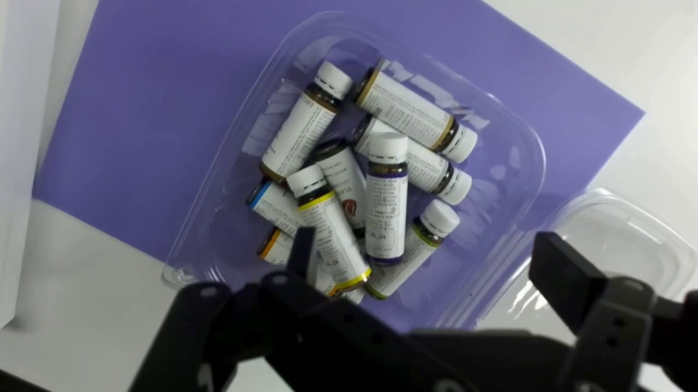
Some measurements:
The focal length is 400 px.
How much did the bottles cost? Can't tell from the photo.
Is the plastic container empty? No, it has several small bottles in it.
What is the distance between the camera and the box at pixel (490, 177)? 26.8 centimeters
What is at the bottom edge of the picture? It is a black gripper, seen partly in view.
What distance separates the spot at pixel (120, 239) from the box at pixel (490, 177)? 26.6 centimeters
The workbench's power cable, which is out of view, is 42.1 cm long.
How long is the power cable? The power cable is 42.1 cm long.
